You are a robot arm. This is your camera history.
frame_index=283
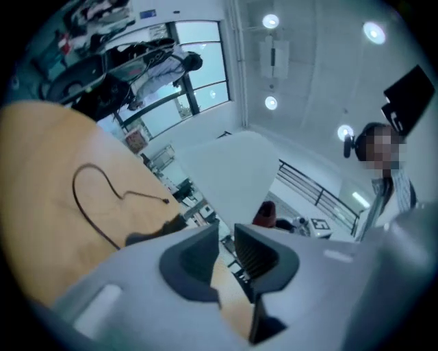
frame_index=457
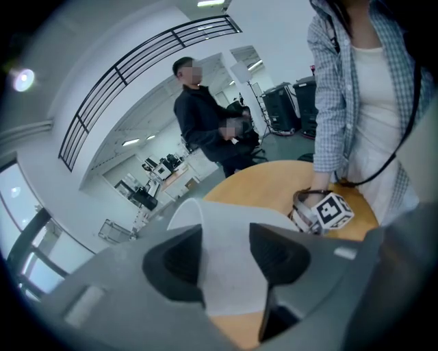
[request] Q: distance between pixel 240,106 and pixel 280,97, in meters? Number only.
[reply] 0.85
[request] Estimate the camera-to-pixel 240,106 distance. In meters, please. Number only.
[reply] 1.44
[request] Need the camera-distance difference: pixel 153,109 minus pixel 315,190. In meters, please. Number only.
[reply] 2.24
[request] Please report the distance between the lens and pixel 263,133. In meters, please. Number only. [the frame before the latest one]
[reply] 4.03
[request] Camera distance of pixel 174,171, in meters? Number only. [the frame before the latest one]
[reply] 3.96
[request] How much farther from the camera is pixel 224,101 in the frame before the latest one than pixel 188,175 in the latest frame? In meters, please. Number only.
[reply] 1.10
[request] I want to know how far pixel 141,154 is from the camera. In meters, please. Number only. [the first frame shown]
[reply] 2.85
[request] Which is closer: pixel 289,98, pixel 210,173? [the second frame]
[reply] pixel 289,98
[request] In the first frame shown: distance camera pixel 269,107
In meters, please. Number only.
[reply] 3.34
